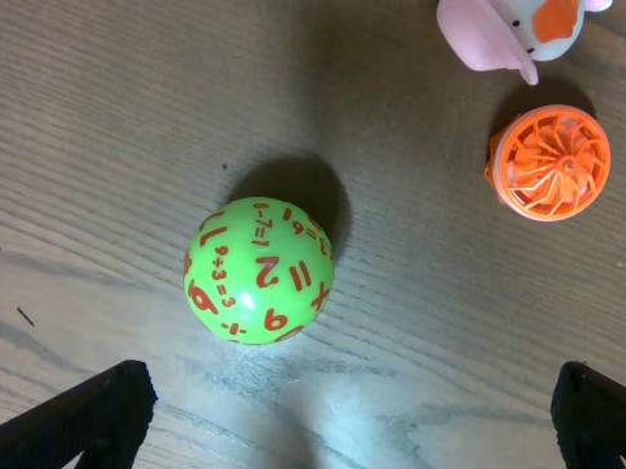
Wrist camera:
To be level with the pink-and-white toy @ (505, 33), the gripper must still advance 0.108 meters.
The remaining forward travel before the fingers are even with the orange disc toy @ (548, 164) is 0.111 meters.
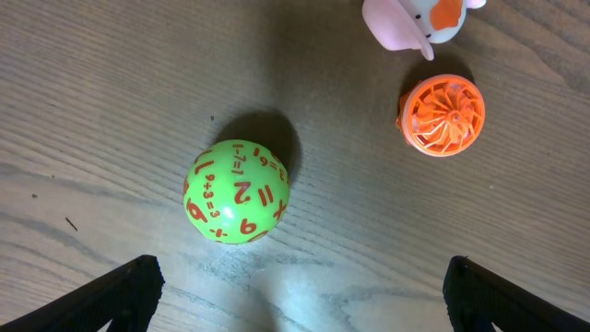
To be level with the pink-and-white toy @ (410, 23), the gripper must still advance 0.108 meters.
The remaining forward travel before the fingers are even with the orange disc toy @ (441, 116) is 0.110 meters.
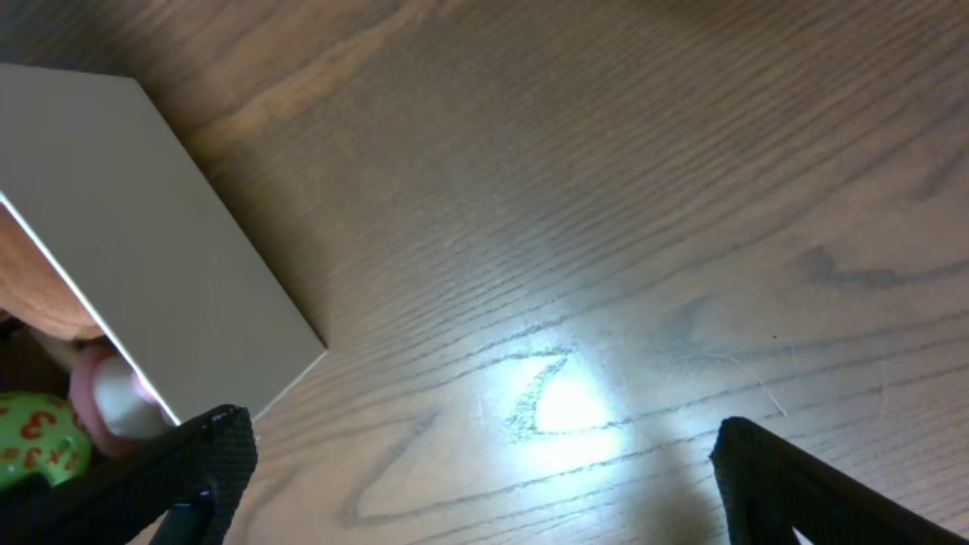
To be level with the brown plush, the gripper must still advance 0.120 meters.
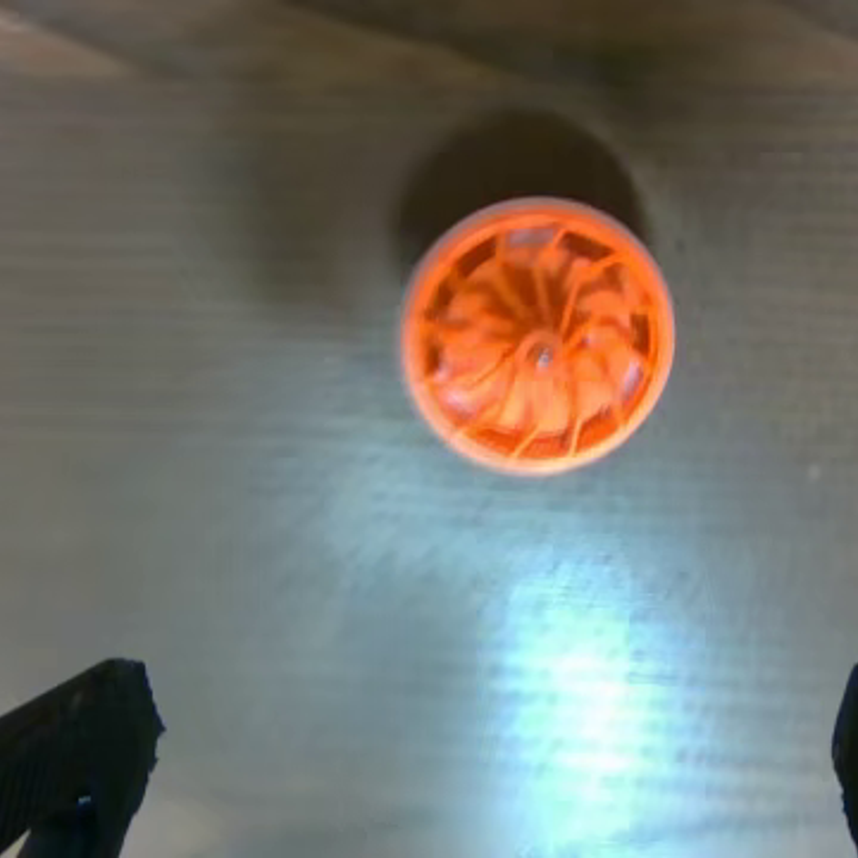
To be level with the orange disc toy, the gripper must still advance 0.065 meters.
